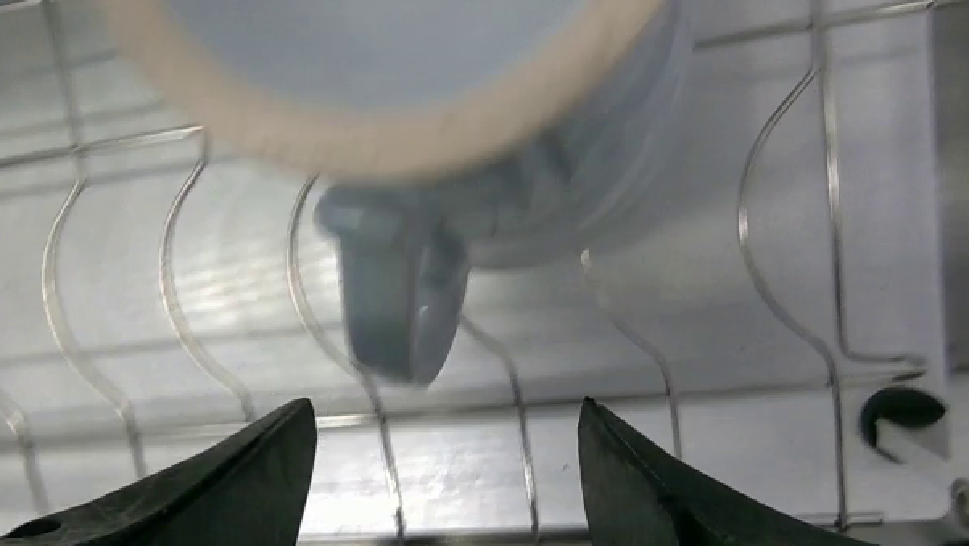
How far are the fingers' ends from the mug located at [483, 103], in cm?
Around 9.5 cm.

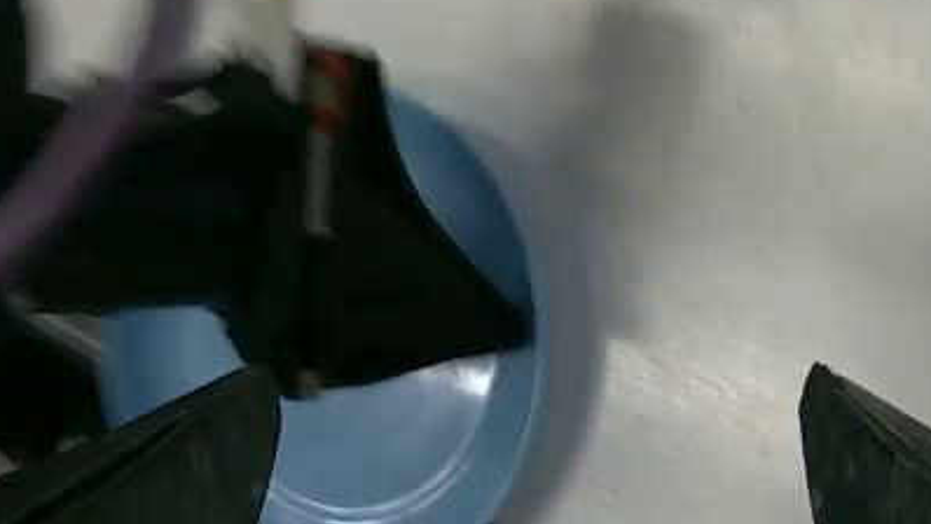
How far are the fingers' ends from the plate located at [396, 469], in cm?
Around 23.2 cm.

